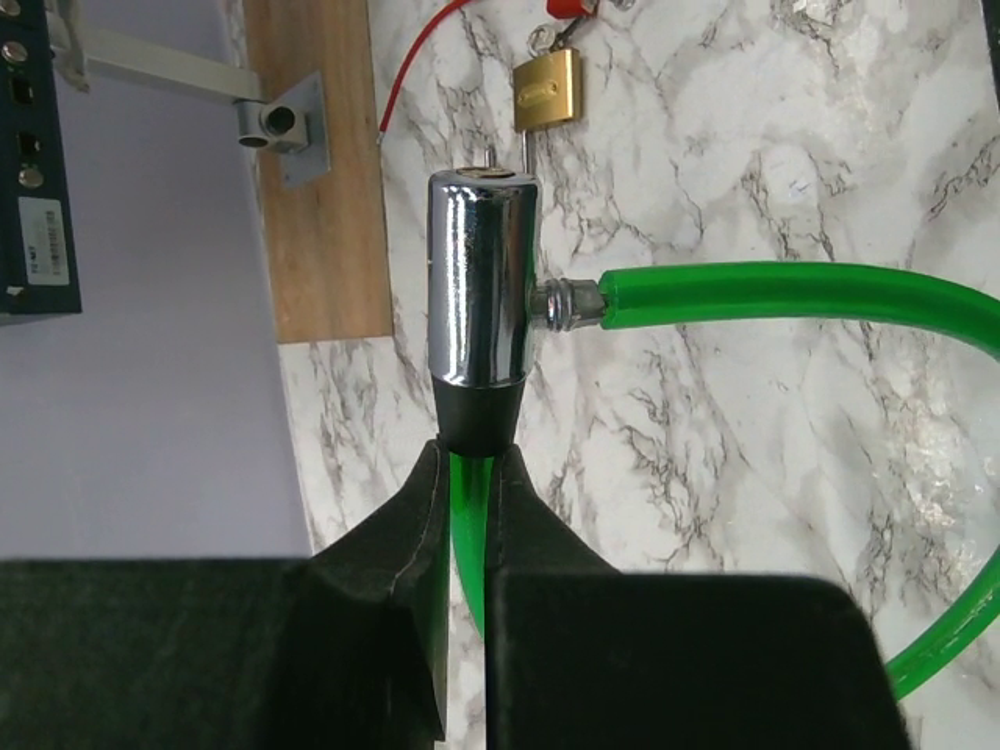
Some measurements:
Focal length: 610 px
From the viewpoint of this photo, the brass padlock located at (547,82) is 0.422 meters away.
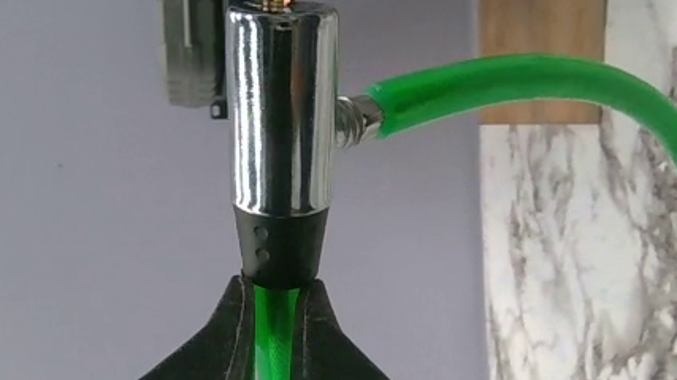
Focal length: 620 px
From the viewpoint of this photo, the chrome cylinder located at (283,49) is 0.113 meters away.
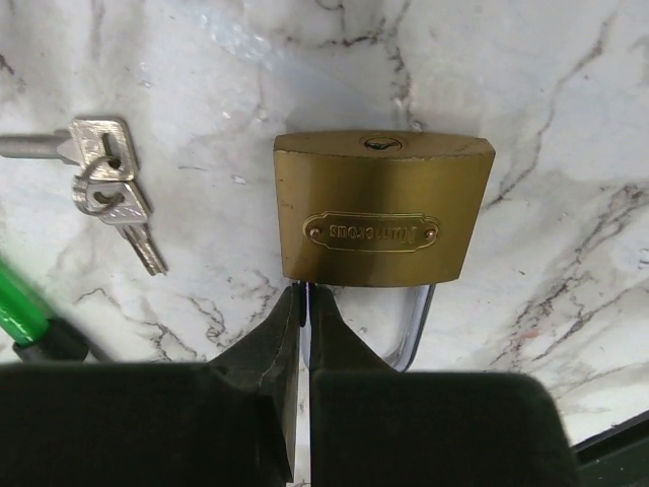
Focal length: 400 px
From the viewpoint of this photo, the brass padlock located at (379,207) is 0.101 meters away.
